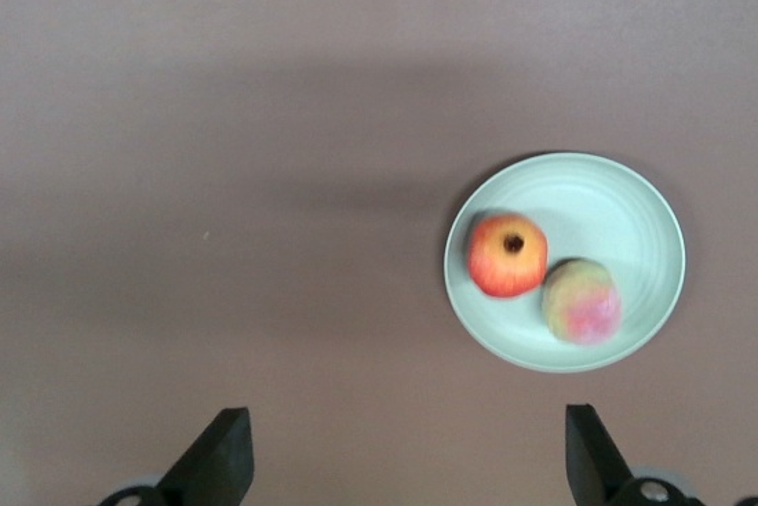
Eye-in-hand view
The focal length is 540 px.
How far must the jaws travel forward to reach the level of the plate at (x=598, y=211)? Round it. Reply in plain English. Looking down the gripper's axis, the fingertips are behind the plate at (x=598, y=211) by 35 centimeters.
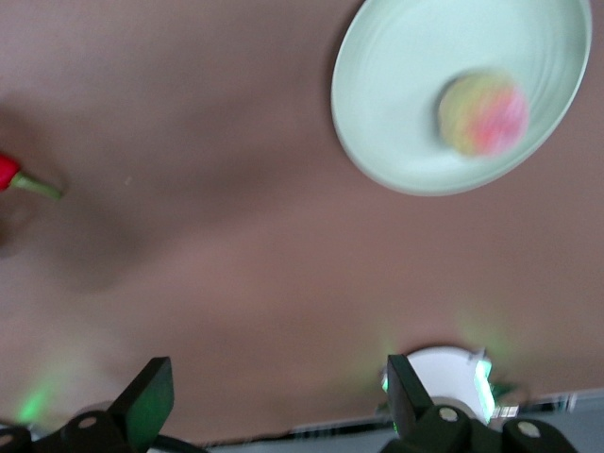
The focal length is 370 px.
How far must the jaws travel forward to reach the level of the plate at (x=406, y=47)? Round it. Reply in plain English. Looking down the gripper's axis, the fingertips are behind the plate at (x=406, y=47) by 19 centimeters.
